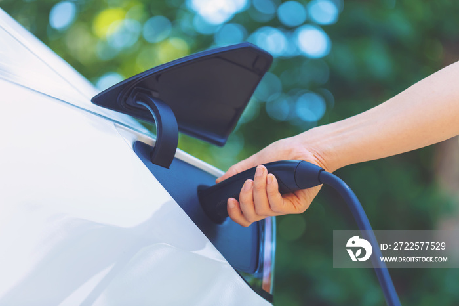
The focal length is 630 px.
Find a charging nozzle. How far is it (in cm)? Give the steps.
Pixel: (234, 185)
Edges: (201, 202), (319, 167)
Size in pixels = √((319 − 201)² + (202 − 167)²) = 123 px
Actual size ≈ 18.4 cm
Depth = focal length × actual size / size in pixels = 630 × 18.4 / 123 = 94.2 cm
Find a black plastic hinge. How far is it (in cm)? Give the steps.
Pixel: (161, 126)
Edges: (145, 89), (171, 163)
Size in pixels = √((171 − 145)² + (163 − 89)²) = 78 px
Actual size ≈ 11.0 cm
Depth = focal length × actual size / size in pixels = 630 × 11.0 / 78 = 88.8 cm
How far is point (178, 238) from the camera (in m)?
0.816
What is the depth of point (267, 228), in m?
1.100
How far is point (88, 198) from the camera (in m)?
0.758
